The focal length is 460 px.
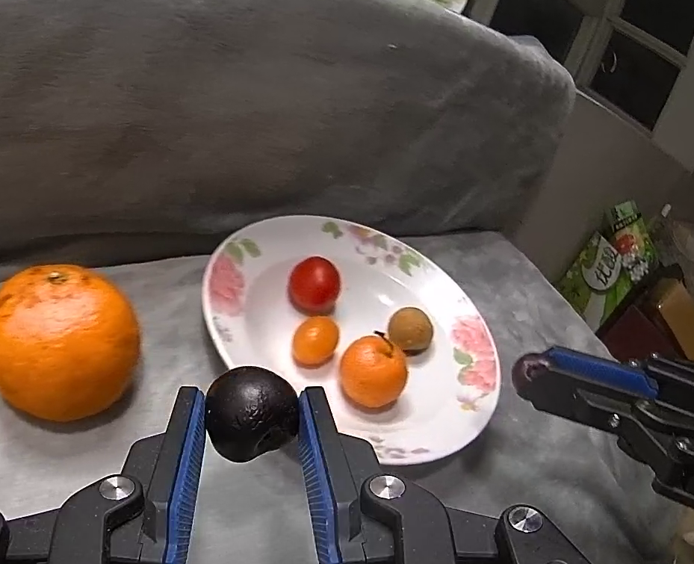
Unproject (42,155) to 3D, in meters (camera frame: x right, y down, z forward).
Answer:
(-0.141, -0.061, 0.175)

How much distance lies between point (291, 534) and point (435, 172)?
291 mm

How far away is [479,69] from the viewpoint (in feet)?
1.04

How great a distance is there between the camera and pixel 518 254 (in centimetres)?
45.9

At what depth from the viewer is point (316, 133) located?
27.1 cm

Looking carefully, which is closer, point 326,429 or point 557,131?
point 326,429

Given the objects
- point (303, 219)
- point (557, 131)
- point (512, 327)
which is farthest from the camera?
point (557, 131)

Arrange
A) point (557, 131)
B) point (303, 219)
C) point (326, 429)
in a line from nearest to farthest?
1. point (326, 429)
2. point (303, 219)
3. point (557, 131)

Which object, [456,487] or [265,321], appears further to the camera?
[265,321]

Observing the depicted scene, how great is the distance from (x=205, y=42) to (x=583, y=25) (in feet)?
6.50

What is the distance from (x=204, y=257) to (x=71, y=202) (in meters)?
0.10

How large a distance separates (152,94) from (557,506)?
317 millimetres

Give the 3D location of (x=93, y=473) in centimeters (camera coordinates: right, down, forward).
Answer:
(-10.2, 8.2, 15.8)

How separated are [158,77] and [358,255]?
17.7 centimetres

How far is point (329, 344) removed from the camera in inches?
9.59

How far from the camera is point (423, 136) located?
33.4 centimetres

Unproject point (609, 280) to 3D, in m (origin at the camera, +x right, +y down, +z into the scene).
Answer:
(0.461, -0.003, 0.703)

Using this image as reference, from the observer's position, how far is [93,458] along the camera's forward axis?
0.16m

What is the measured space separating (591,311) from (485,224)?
0.42 metres

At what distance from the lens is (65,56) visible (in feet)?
0.50

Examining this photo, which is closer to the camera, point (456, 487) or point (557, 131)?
point (456, 487)

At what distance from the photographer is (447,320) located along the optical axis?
0.30 meters

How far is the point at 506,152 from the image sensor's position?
40.3 centimetres
